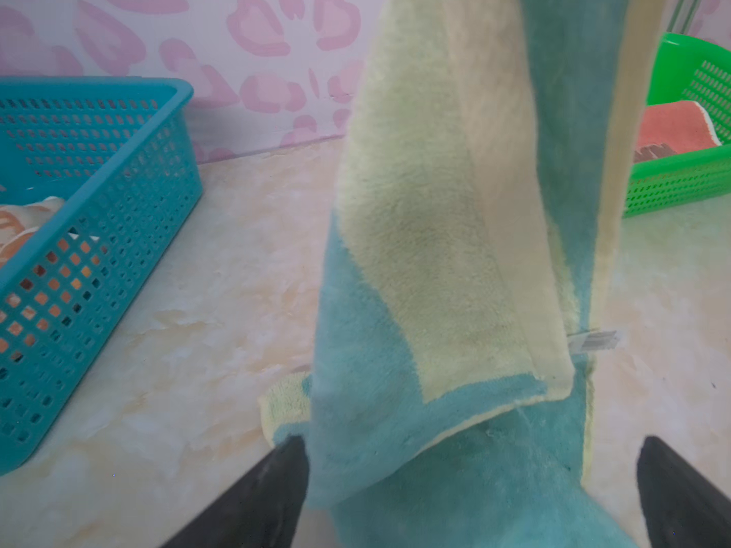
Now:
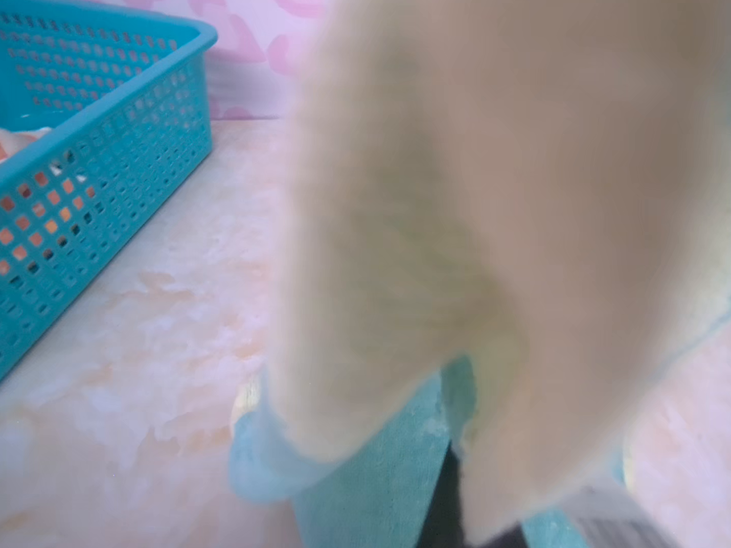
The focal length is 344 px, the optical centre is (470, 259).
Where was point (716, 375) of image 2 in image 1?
[677, 324]
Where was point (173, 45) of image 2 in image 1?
[154, 104]
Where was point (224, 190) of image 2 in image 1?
[219, 228]
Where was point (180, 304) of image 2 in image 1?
[195, 334]
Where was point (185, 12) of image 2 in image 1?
[161, 71]
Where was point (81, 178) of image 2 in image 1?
[95, 238]
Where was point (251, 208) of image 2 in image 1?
[246, 240]
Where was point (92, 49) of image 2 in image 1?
[82, 119]
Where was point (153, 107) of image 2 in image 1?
[146, 165]
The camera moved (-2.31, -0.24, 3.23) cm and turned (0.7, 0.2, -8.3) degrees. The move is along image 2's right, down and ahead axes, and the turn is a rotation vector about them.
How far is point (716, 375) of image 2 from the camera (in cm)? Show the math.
In image 1: (677, 324)
Lens distortion: small
With the camera's turn undone = (677, 324) rotated by (-0.7, -0.2, 8.3) degrees = (664, 357)
Disparity in x = 664 - 716 = -52 px
Pixels from centre = 664 - 470 = 194 px
Depth = (focal length * move right - pixels from centre * move ahead) / disparity = (344 * (-2.31) - 194 * 3.23) / (-52) = (-794.64 - 626.62) / (-52) = -1421.26 / (-52) = 27.3 cm
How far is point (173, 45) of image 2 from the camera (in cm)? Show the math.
In image 1: (154, 104)
Lens distortion: small, but non-square pixels can throw off triangulation
Depth by eye ≈ 32.2 cm
